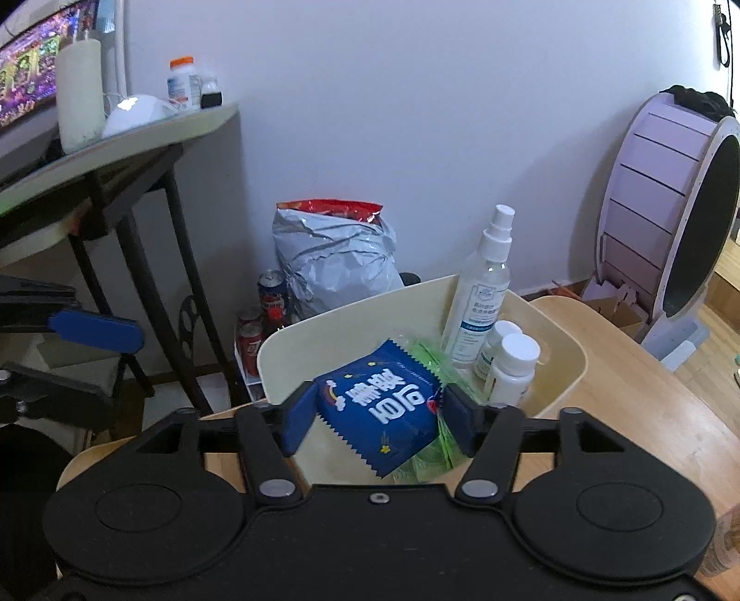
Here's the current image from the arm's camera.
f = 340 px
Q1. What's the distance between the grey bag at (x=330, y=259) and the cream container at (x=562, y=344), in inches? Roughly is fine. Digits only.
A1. 20

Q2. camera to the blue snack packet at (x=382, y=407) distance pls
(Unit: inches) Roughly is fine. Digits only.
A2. 5

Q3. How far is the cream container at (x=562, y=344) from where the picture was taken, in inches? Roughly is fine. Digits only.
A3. 9

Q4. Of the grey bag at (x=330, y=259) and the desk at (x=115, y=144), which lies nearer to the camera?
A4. desk

